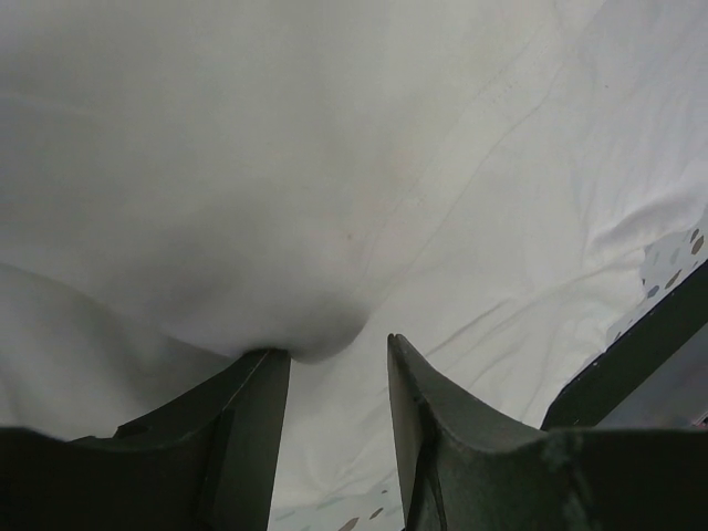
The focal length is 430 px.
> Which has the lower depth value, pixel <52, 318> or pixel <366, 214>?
pixel <52, 318>
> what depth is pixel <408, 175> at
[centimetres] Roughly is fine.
14
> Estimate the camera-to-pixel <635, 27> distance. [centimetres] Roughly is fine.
17
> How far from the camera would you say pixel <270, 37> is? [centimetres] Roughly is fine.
10
